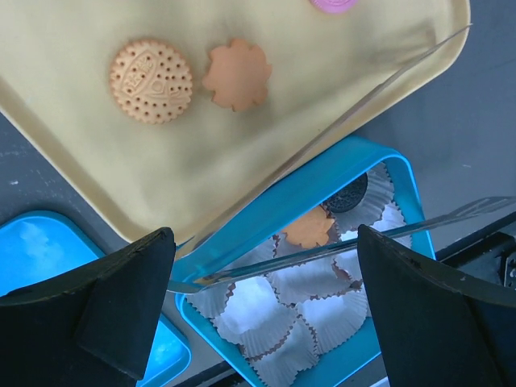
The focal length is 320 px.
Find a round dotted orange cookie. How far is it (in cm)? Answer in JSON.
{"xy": [151, 76], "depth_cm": 18.4}
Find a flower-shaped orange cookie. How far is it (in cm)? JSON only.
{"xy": [239, 72], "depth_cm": 19.7}
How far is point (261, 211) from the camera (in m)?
0.220
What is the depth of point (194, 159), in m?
0.221
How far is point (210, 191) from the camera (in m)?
0.234
